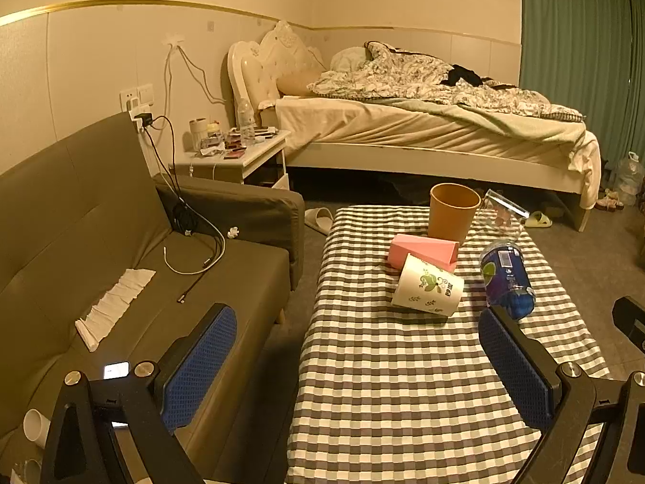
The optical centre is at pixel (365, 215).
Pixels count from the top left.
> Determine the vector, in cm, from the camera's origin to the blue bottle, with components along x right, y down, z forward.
[19.4, 6.0, 35.8]
